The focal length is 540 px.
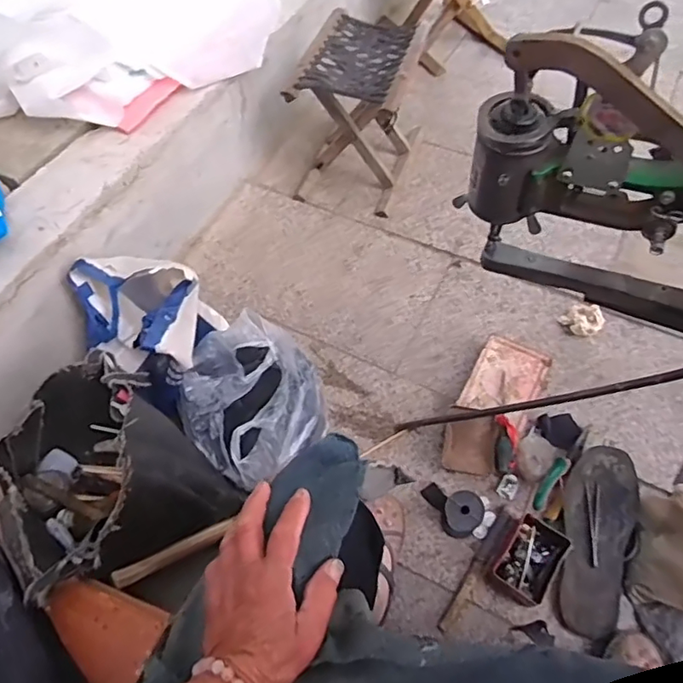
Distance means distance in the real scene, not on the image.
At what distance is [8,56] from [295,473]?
35.95 inches

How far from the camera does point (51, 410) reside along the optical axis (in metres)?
0.959

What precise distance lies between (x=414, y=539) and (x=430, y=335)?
38.3cm

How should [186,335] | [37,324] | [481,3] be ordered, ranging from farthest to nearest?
[481,3] → [37,324] → [186,335]

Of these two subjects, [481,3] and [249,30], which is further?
[481,3]

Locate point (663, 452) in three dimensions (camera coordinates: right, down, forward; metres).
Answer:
(0.541, 0.187, 0.898)

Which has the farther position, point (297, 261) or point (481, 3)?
point (481, 3)

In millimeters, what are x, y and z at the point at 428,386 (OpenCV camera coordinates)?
(163, 83, 1014)

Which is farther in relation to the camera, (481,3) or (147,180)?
(481,3)

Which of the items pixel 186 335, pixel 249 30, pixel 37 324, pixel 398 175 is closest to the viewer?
pixel 186 335

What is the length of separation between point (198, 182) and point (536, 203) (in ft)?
2.850

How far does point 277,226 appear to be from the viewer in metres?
1.219

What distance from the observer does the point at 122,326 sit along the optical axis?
958 millimetres

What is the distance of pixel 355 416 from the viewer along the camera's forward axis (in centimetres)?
100.2

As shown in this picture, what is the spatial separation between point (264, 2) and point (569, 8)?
103.5 centimetres

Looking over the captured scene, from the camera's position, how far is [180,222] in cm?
116.8

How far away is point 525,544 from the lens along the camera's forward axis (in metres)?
0.832

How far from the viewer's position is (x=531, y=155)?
0.423 meters

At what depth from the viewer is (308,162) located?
1.285 metres

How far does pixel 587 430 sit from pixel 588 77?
28.17 inches

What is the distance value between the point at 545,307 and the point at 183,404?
0.692m

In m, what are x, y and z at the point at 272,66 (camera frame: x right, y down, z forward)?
(-0.155, -0.625, 1.234)

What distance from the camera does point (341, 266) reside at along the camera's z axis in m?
1.152
